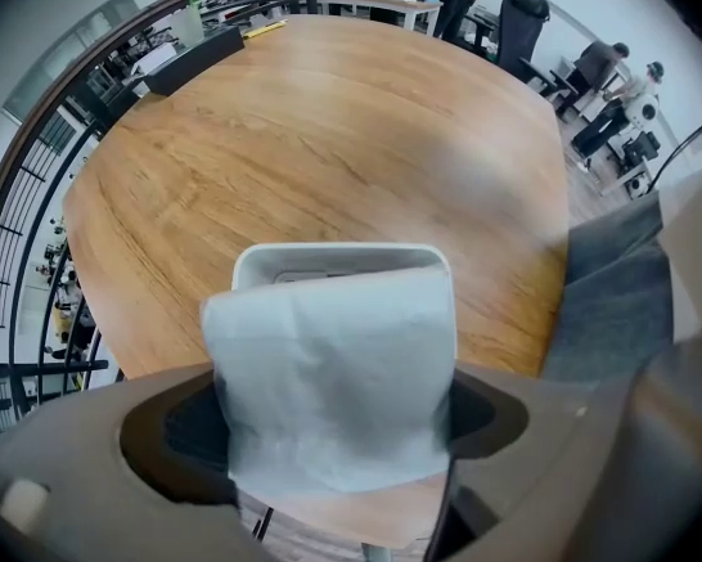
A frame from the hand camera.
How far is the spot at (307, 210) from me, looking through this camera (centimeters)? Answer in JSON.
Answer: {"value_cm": 18}
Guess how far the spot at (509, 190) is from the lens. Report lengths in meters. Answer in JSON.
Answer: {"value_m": 0.20}
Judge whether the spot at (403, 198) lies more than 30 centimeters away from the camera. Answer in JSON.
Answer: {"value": false}
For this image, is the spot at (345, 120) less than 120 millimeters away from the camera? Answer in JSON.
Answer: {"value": false}
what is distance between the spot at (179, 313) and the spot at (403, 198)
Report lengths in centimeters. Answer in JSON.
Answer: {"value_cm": 26}
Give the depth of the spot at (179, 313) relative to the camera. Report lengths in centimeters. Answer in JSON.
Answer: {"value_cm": 16}
